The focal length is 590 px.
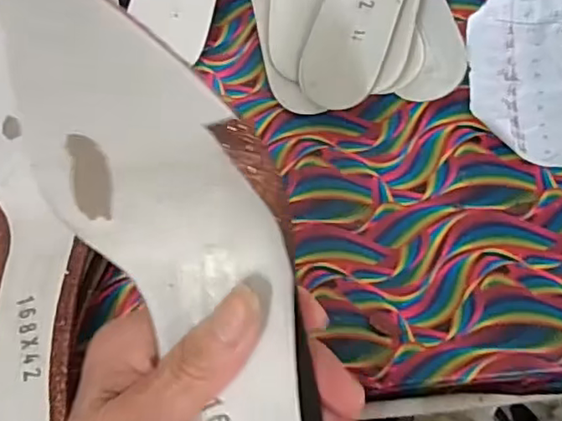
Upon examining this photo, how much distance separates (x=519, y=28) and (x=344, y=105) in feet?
0.457

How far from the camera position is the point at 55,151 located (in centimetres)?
20.1

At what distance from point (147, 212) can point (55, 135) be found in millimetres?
45

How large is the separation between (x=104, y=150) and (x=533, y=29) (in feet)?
1.016

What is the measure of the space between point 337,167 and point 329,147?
0.014 m

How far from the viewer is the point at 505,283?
1.141 feet

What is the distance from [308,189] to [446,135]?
0.094 metres

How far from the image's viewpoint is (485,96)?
37.3 cm

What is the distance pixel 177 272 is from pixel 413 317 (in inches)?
6.56

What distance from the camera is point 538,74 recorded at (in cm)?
37.6

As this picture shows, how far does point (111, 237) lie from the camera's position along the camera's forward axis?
226mm

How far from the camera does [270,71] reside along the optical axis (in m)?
0.377

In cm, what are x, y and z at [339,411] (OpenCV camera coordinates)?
(2.2, 7.0, 22.3)

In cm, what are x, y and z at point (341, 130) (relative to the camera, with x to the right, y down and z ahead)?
(4.0, -5.3, 37.8)

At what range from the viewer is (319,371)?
22.4cm

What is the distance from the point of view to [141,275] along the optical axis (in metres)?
0.231

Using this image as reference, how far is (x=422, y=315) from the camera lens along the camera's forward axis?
0.347 meters

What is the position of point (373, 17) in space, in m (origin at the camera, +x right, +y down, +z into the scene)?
(0.057, -0.119, 0.347)
